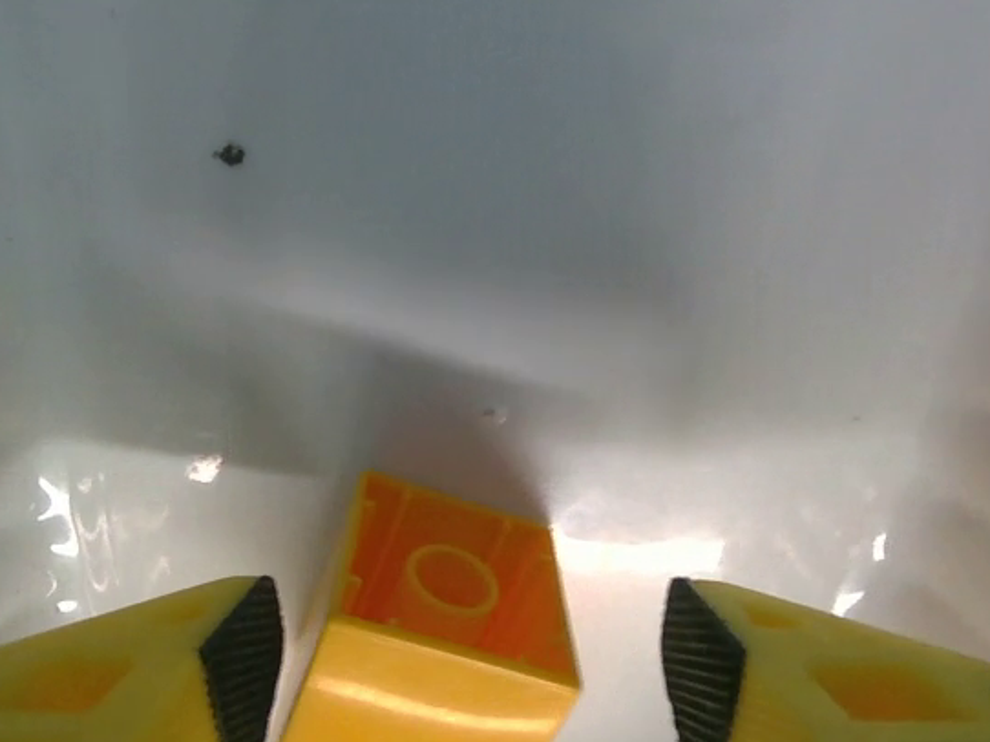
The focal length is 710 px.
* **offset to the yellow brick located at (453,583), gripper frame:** 0.2 cm to the left, 0.3 cm up, 0.3 cm forward.
